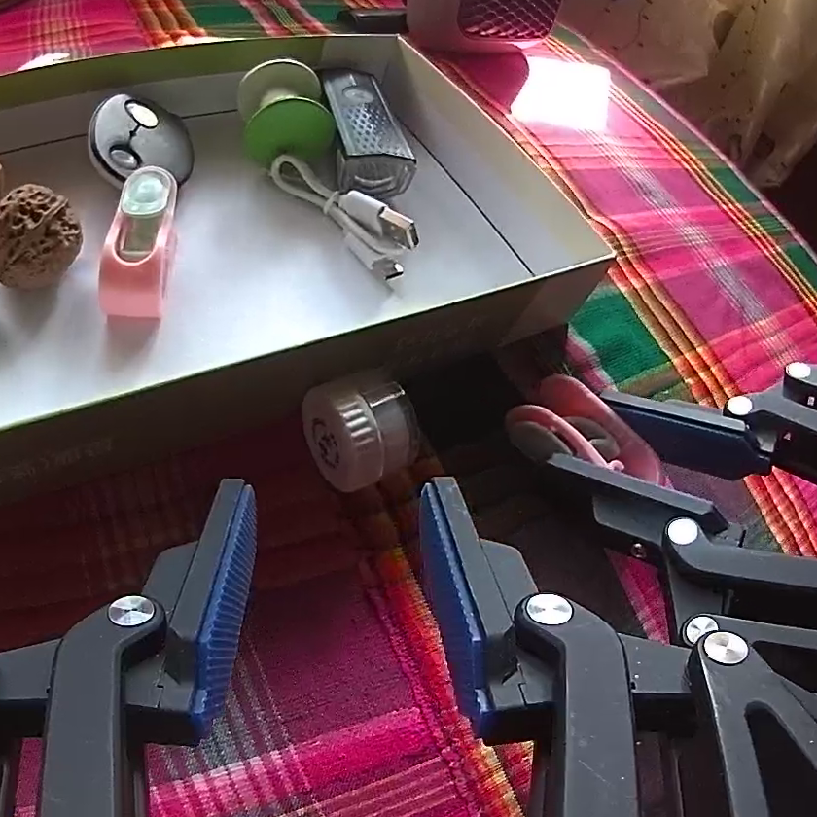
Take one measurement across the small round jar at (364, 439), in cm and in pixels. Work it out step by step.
Actual span ≈ 2.6 cm
Edges: (344, 378), (379, 483)
Span in pixels = √((379 − 344)² + (483 − 378)²) = 111 px
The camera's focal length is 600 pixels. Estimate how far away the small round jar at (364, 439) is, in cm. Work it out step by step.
Depth = focal length × actual span / span in pixels = 600 × 2.6 / 111 = 14.1 cm
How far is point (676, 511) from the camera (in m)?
0.123
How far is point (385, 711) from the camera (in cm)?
11.8
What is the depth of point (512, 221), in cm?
21.7
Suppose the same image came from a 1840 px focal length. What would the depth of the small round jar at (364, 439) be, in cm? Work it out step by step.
Depth = focal length × actual span / span in pixels = 1840 × 2.6 / 111 = 43.1 cm
